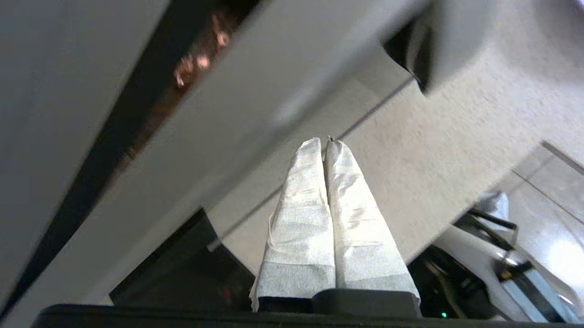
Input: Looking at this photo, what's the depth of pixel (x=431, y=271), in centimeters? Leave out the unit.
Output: 95.0
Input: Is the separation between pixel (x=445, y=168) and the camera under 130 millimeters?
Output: No
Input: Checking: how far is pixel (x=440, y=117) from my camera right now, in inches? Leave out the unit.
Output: 12.6
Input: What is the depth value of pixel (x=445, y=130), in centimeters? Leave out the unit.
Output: 32.1
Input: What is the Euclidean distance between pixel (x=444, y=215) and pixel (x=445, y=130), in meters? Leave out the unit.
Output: 0.100
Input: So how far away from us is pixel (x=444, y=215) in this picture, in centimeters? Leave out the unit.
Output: 34.0
